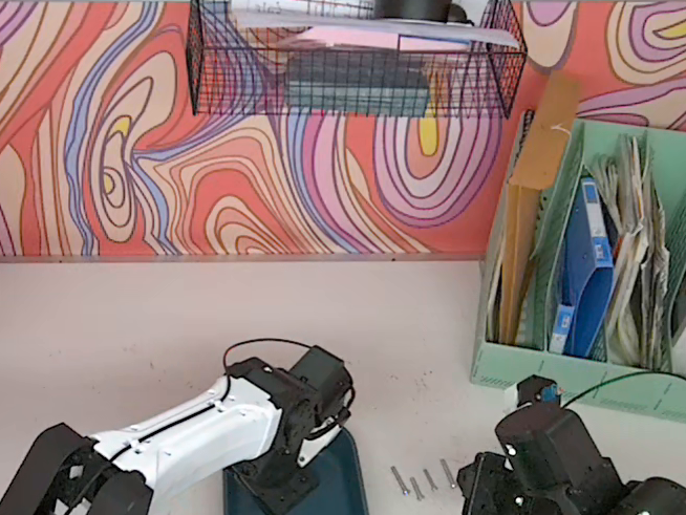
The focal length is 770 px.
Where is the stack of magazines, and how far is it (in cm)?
(643, 336), 99.8 cm
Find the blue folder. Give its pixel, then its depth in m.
(592, 263), 0.919 m
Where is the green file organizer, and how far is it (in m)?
(582, 298), 0.956 m
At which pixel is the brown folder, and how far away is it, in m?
(548, 127), 0.894 m
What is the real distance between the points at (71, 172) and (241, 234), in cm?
27.5
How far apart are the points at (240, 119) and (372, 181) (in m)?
0.225
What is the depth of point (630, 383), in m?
0.717
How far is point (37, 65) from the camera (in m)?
1.014
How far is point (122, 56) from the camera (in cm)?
100.0
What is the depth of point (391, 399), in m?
1.061
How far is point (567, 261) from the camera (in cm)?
100.0
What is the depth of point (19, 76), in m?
1.022
